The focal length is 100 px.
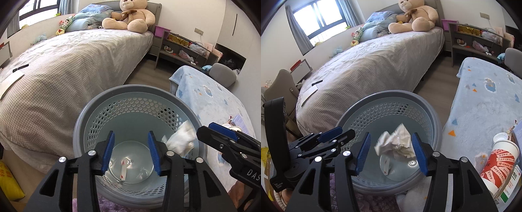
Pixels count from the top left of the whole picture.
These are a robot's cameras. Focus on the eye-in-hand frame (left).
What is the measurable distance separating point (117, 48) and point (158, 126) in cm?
47.9

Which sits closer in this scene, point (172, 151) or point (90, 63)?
point (172, 151)

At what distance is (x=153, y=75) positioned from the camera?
1.20m

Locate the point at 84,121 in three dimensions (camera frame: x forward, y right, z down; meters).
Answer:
(0.171, -0.085, 0.018)

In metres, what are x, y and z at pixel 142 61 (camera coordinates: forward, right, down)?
(1.452, 0.190, -0.805)

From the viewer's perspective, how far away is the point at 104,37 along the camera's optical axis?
45.4cm

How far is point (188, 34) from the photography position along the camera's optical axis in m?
1.15

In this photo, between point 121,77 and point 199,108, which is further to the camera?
point 121,77

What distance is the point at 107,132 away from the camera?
281 millimetres

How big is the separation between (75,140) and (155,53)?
1639 millimetres

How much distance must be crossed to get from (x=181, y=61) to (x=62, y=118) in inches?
64.41

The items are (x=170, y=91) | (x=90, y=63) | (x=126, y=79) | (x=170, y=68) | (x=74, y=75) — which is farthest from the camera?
(x=170, y=68)

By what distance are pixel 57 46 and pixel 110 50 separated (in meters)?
0.30

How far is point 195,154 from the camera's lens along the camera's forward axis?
6.57 inches

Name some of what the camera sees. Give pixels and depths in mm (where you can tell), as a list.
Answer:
- grey perforated bin (84, 130): 169 mm
- bed (68, 65): 260 mm
- playing card (123, 169)
- teddy bear (130, 16)

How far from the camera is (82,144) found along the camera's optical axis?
0.473ft

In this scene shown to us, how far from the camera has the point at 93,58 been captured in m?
0.36

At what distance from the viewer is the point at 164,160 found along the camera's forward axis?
0.07m
